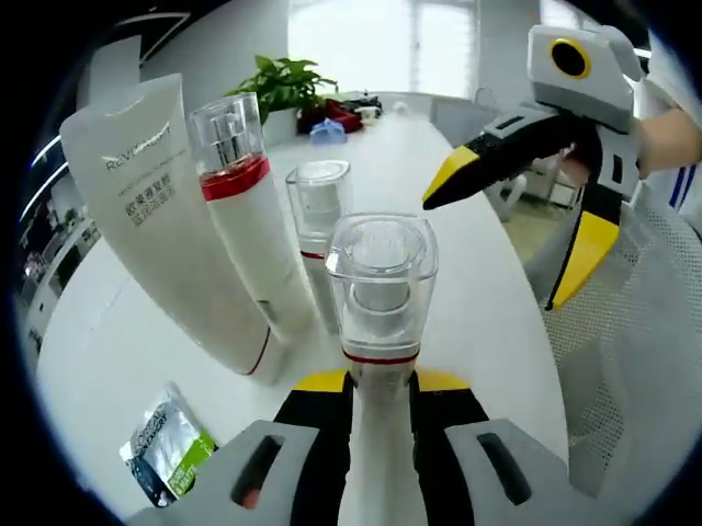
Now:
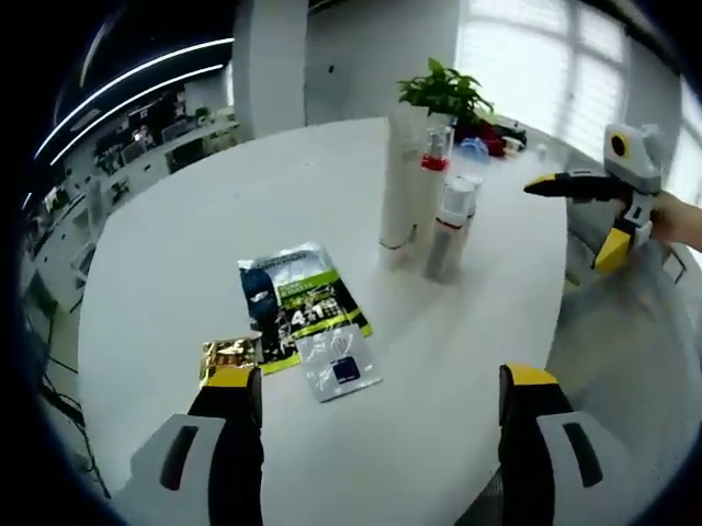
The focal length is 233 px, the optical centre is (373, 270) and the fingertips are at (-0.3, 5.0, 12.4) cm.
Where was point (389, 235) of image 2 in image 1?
[239, 360]
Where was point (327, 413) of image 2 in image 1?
out of view
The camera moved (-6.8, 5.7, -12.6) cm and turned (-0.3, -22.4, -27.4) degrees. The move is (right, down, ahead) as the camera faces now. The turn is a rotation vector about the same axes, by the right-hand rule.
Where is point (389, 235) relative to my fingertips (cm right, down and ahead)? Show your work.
Same point in image 1: (239, 360)
Lens distortion: too large to triangulate
Estimated depth: about 25.5 cm
Right of the camera = (x - centre x) * depth / focal length = (389 - 373) * 25.5 / 233 = 1.8 cm
Down from the camera = (y - centre y) * depth / focal length = (235 - 270) * 25.5 / 233 = -3.8 cm
Offset = (right, down, depth) - fingertips = (1.8, -3.8, 25.5) - (-0.3, 5.0, 12.4) = (2.1, -8.8, 13.1) cm
Between the fingers? no
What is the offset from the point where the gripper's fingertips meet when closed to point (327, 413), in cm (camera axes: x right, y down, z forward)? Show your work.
Same point in image 1: out of view, so can't triangulate
Estimated depth: about 16.4 cm
Right of the camera: about -3.8 cm
Down from the camera: about 11.9 cm
Offset = (right, down, depth) - fingertips = (-3.8, 11.9, 16.4) - (-0.3, 5.0, 12.4) = (-3.5, 6.9, 4.0) cm
Between the fingers? no
